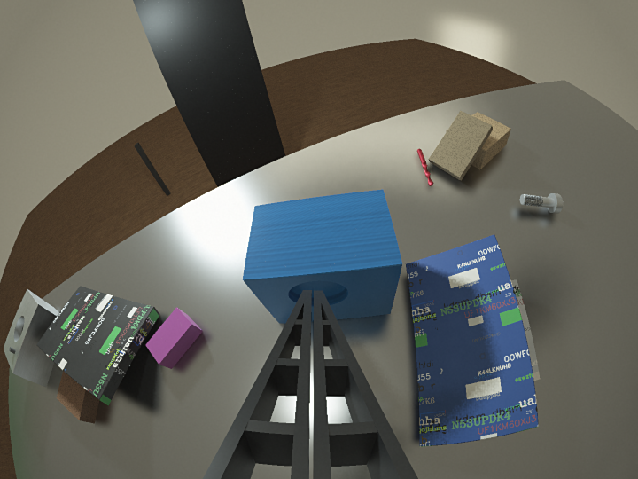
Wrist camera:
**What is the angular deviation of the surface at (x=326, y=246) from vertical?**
approximately 90°

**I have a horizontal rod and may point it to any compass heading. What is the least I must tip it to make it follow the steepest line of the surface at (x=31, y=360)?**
approximately 90°

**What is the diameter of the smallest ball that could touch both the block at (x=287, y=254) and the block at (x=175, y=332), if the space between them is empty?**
approximately 71 mm

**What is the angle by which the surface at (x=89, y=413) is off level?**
approximately 90°

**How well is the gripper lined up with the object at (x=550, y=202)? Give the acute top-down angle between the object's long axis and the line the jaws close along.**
approximately 10°

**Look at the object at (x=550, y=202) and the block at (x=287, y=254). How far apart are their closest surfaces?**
approximately 174 mm

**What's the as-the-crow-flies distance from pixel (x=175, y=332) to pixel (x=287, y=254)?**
approximately 131 mm

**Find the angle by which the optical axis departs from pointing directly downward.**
approximately 38°

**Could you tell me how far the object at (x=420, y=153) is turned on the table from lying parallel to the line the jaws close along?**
approximately 86°

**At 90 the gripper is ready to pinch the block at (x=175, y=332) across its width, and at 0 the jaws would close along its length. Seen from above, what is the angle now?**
approximately 55°

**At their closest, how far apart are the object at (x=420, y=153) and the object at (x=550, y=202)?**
approximately 105 mm

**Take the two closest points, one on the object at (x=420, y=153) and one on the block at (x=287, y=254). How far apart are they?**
approximately 105 mm

